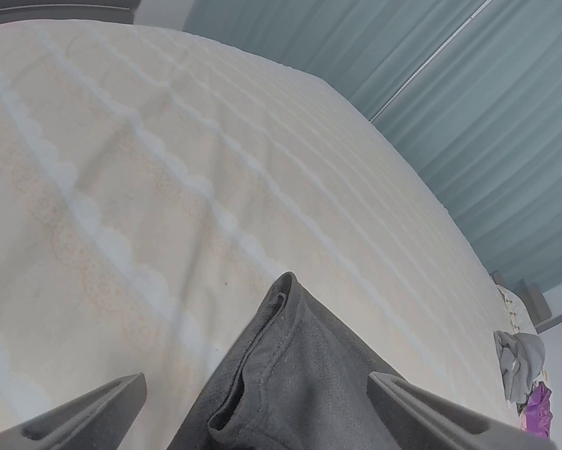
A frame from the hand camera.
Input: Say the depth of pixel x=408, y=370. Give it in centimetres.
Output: Roughly 19.2 centimetres.
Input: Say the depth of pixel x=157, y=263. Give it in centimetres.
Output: Roughly 11.8 centimetres.
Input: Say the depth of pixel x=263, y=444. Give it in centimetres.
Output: Roughly 8.2 centimetres.
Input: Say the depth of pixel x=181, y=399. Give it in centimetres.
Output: Roughly 8.3 centimetres.
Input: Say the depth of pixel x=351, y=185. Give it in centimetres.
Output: Roughly 35.9 centimetres.
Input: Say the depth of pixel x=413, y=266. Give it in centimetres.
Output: Roughly 33.6 centimetres.
